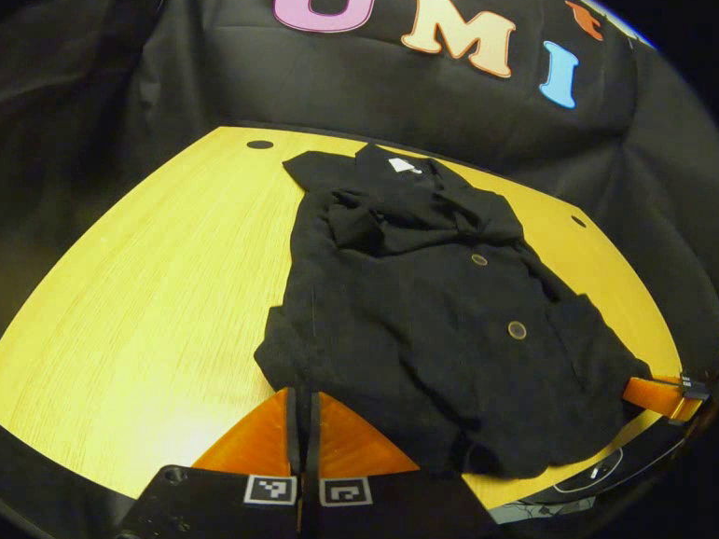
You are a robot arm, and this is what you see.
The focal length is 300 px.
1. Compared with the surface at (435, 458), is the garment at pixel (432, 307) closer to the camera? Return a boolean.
False
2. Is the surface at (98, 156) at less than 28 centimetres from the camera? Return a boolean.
False
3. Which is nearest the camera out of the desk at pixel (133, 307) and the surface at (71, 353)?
The surface at (71, 353)
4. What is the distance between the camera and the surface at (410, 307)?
22.2 centimetres
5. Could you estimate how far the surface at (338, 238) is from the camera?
27.2 centimetres
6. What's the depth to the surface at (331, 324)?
20.3 centimetres
